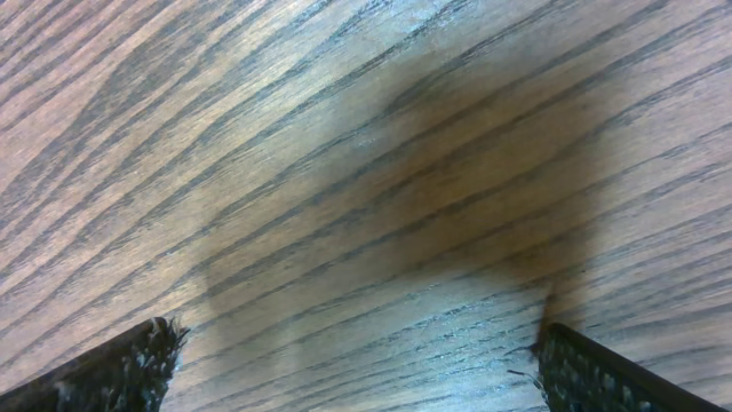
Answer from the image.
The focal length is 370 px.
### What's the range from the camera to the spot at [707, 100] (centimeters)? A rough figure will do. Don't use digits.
Eight centimetres

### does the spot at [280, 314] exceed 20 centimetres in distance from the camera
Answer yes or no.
No

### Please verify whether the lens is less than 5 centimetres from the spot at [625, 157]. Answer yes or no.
No

